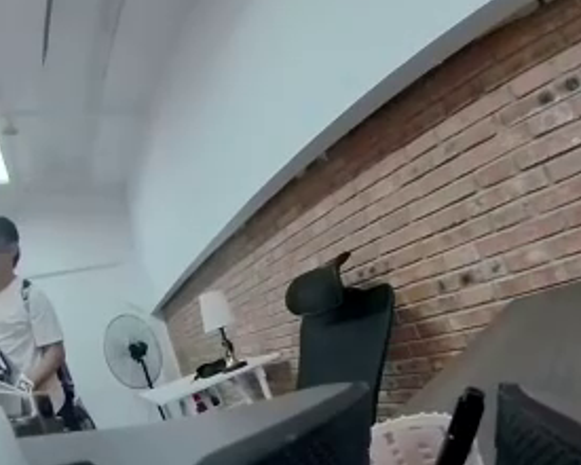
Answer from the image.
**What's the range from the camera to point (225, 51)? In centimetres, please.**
The depth is 165.5 cm.

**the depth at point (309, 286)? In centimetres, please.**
Estimated at 106.6 cm.

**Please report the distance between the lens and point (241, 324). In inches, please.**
About 82.4 in from the camera.

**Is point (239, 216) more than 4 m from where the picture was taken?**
no

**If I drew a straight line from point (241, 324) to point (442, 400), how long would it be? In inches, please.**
My estimate is 72.9 in.

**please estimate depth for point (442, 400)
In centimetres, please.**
It's about 34.5 cm away.

